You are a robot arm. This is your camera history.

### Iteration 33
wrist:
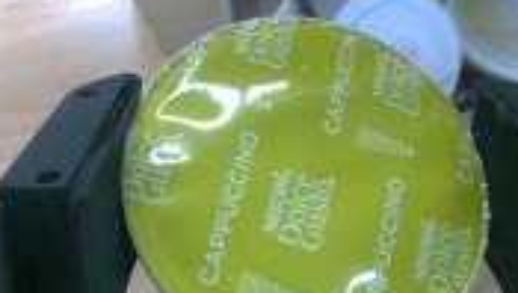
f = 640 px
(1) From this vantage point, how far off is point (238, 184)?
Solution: about 3.2 in

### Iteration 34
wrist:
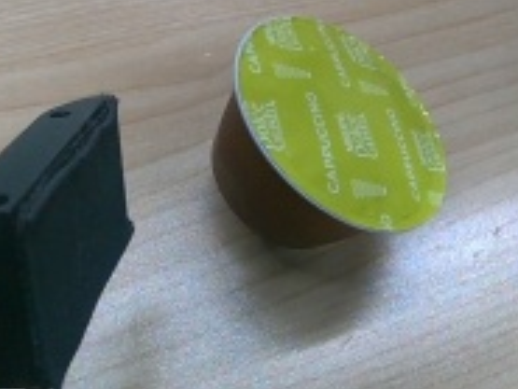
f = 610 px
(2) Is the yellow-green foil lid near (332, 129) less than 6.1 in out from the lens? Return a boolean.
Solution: true
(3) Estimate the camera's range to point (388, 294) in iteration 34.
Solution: about 5.7 in
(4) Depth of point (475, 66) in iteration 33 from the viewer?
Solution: about 8.0 in
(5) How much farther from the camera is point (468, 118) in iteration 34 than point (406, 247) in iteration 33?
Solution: 3.5 in
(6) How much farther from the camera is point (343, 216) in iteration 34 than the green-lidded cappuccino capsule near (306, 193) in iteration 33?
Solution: 1.2 in
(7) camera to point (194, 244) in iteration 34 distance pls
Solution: about 5.8 in
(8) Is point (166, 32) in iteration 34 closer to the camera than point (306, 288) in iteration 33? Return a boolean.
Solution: false
